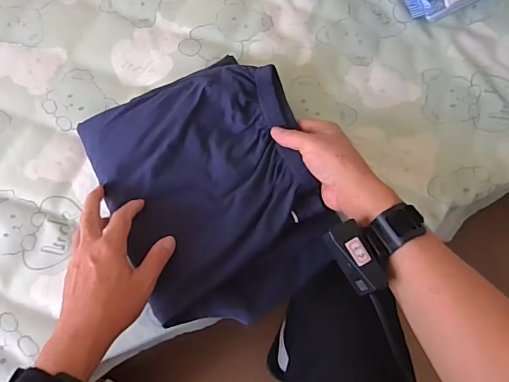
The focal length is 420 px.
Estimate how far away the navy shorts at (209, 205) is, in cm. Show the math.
Edge pixels: (168, 83), (266, 312)
True size ~ 30.5 cm
Apparent size = sqrt((266 - 168)**2 + (312 - 83)**2) = 249 px
Depth = focal length * true size / apparent size = 420 * 30.5 / 249 = 51.4 cm
